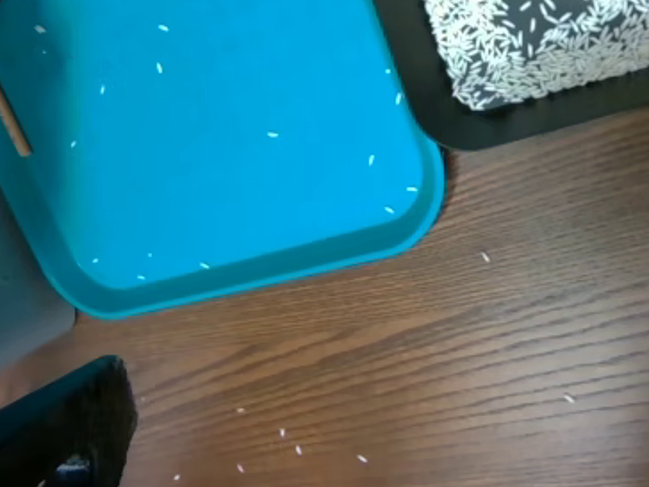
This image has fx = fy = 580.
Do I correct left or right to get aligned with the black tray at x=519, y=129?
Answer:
Right
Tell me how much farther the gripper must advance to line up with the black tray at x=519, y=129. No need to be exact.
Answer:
About 18 cm
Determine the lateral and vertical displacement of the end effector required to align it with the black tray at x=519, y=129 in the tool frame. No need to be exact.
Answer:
5 cm to the right / 2 cm down
